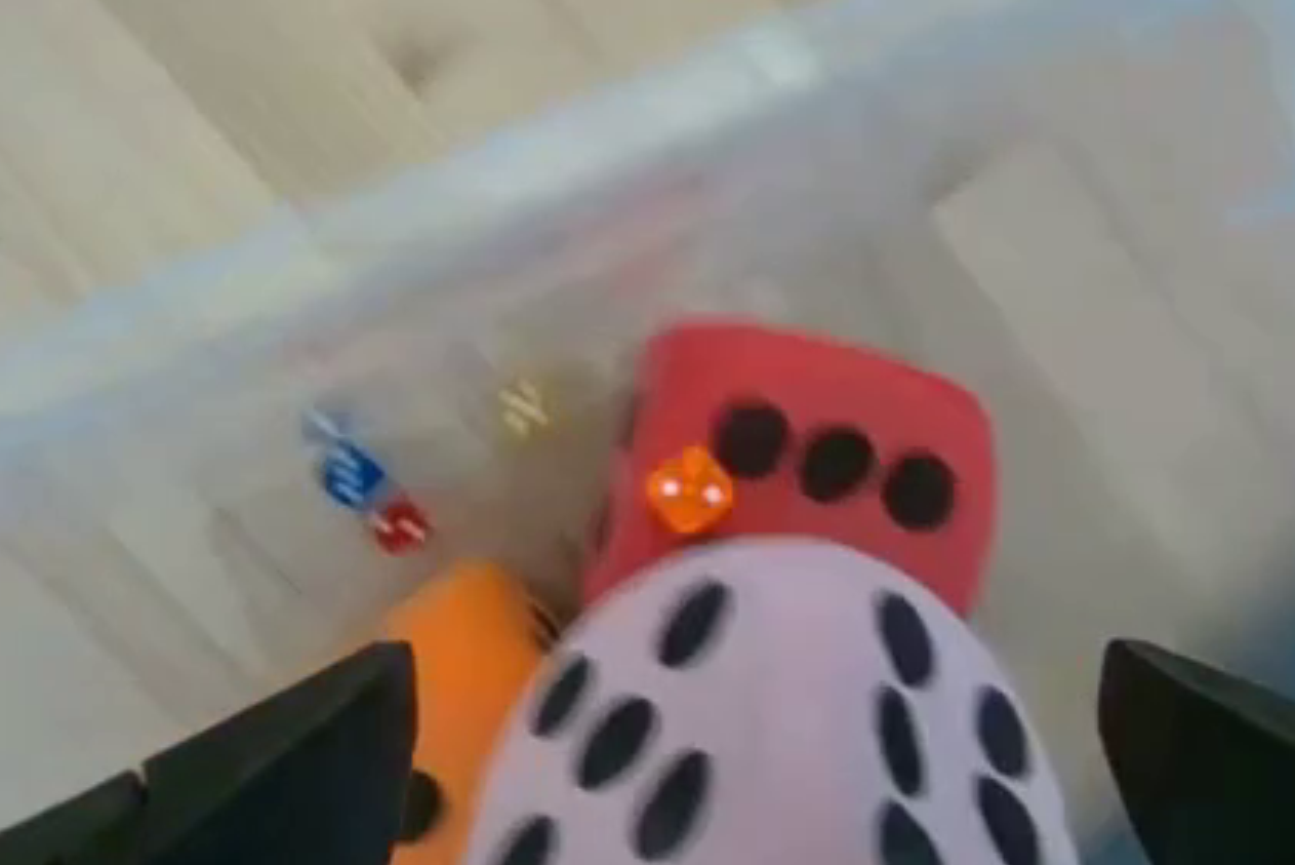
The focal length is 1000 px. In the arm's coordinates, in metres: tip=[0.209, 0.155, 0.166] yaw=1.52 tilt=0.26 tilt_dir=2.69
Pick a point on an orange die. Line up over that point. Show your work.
Orange die: pixel (693, 494)
Going straight down, the gripper lands at: (700, 571)
Gap right in the image ≈ 0.002 m
Gap up in the image ≈ 0.010 m
Image right, in the arm's axes = (cos(yaw), sin(yaw)) = (cos(1.52), sin(1.52)) = (0.051, 0.999)
Image up, in the arm's axes = (-sin(yaw), cos(yaw)) = (-0.999, 0.051)
Move = gap right × image right + gap up × image up = 0.002 × (0.051, 0.999) + 0.010 × (-0.999, 0.051) = (-0.010, 0.003) m
Goal = tip + move = (0.209, 0.155) + (-0.010, 0.003) = (0.199, 0.158) m
Length of the move = √((-0.010)² + 0.003²) = 0.010 m
Lined up before moving (within 0.02 m)? 0.010 < 0.02, so yes
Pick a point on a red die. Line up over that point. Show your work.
Red die: pixel (844, 432)
Going straight down, the gripper lands at: (700, 571)
Gap right in the image ≈ 0.034 m
Gap up in the image ≈ 0.023 m
Image right, in the arm's axes = (cos(yaw), sin(yaw)) = (cos(1.52), sin(1.52)) = (0.051, 0.999)
Image up, in the arm's axes = (-sin(yaw), cos(yaw)) = (-0.999, 0.051)
Move = gap right × image right + gap up × image up = 0.034 × (0.051, 0.999) + 0.023 × (-0.999, 0.051) = (-0.021, 0.035) m
Goal = tip + move = (0.209, 0.155) + (-0.021, 0.035) = (0.188, 0.190) m
Length of the move = √((-0.021)² + 0.035²) = 0.041 m
Lined up before moving (within 0.02 m)? 0.041 ≥ 0.02, so no
